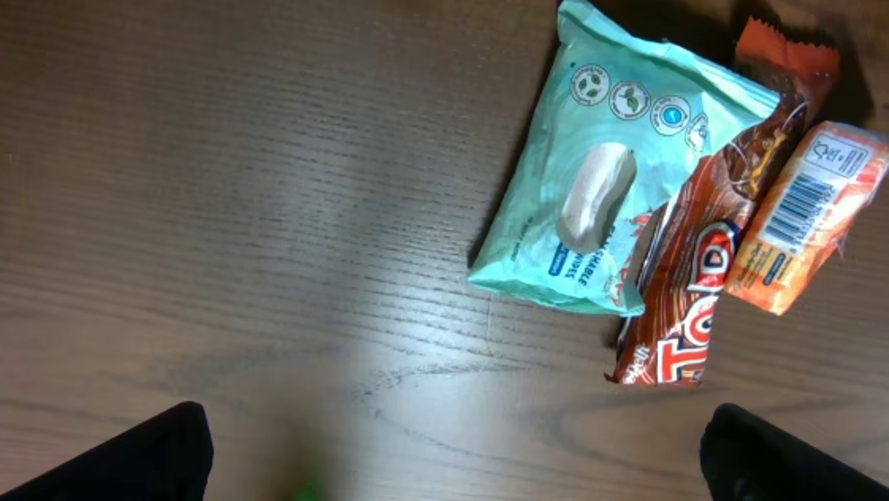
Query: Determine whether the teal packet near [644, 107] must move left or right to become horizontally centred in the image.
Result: left
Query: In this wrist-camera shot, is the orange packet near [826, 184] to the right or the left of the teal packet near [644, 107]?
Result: right
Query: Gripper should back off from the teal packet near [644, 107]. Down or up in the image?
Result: down
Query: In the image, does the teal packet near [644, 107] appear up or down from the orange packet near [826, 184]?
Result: up
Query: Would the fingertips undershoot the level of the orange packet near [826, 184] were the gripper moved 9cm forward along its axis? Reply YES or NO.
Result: YES
